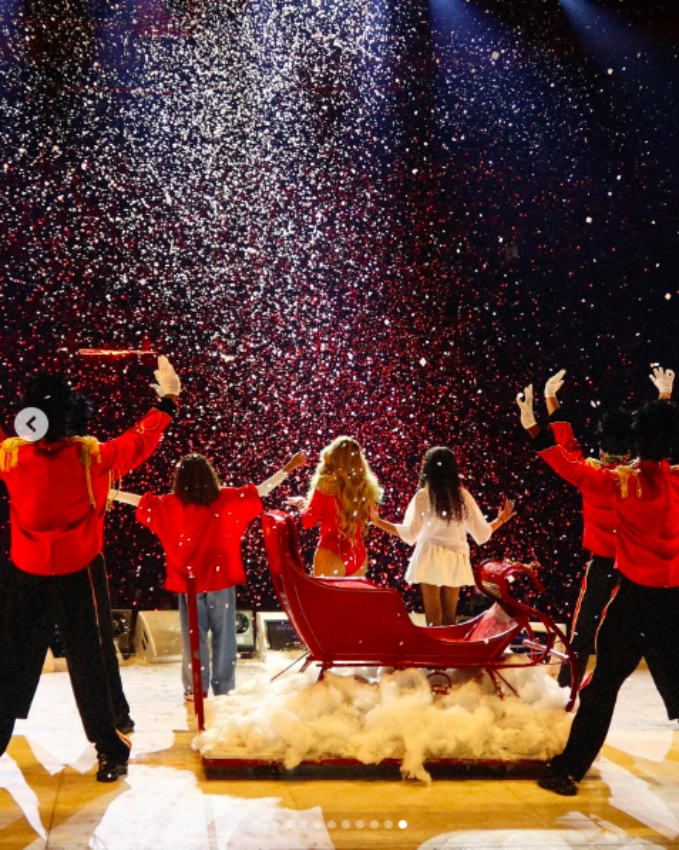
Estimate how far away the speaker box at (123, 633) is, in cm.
678.1
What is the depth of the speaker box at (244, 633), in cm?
679.3
